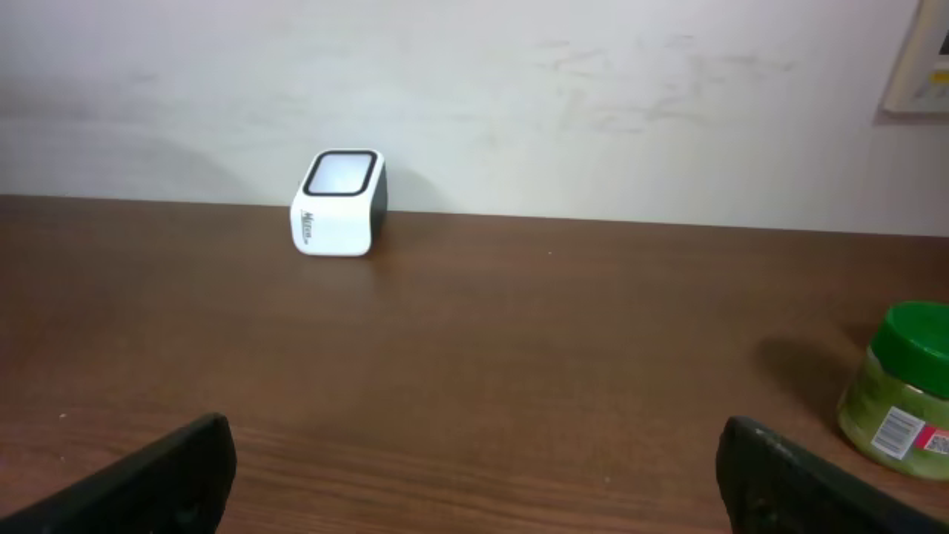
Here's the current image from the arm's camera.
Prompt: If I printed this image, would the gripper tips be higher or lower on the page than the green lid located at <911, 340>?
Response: lower

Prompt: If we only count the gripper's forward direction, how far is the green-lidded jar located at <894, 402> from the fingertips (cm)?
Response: 14.4 centimetres

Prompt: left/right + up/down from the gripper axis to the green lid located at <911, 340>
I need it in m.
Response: 0.238 metres right, 0.073 metres down

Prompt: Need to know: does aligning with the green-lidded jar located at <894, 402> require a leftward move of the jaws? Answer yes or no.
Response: no

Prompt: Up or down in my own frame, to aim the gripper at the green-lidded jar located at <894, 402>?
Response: down

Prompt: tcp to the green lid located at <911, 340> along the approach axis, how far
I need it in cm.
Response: 14.8 centimetres

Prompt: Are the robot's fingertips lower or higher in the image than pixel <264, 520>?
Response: higher

